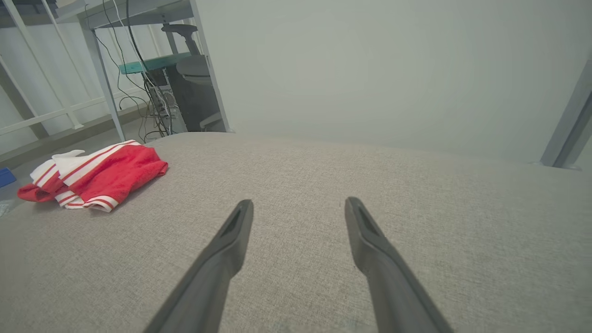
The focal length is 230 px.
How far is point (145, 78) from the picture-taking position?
3.533 feet

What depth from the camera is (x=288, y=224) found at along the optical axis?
0.739 feet

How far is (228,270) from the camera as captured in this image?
7.6cm

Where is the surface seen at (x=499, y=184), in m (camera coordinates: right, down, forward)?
(0.217, 0.020, 0.237)

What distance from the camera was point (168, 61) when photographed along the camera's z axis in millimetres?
1052

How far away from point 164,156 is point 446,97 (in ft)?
1.975

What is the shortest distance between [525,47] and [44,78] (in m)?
2.075

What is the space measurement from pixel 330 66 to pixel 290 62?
11.6 cm

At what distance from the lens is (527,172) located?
0.824 feet

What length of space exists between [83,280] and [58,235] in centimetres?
11.5

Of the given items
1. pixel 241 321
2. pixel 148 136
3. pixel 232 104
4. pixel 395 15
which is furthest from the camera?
pixel 148 136

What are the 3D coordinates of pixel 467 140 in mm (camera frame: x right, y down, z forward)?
(401, -59, 526)

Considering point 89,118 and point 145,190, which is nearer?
point 145,190

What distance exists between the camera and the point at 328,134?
2.265 ft

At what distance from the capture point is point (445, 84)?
493mm

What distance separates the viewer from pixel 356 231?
84 mm

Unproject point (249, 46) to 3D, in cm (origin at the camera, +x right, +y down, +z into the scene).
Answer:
(-13.2, -34.7, 66.0)

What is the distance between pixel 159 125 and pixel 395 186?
1370 millimetres

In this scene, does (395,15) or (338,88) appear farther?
(338,88)

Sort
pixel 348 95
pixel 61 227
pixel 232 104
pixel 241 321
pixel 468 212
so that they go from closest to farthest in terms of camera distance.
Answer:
pixel 241 321 < pixel 468 212 < pixel 61 227 < pixel 348 95 < pixel 232 104

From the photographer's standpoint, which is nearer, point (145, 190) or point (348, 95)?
point (145, 190)

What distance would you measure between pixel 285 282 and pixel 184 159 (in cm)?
31.0

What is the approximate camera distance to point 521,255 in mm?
163
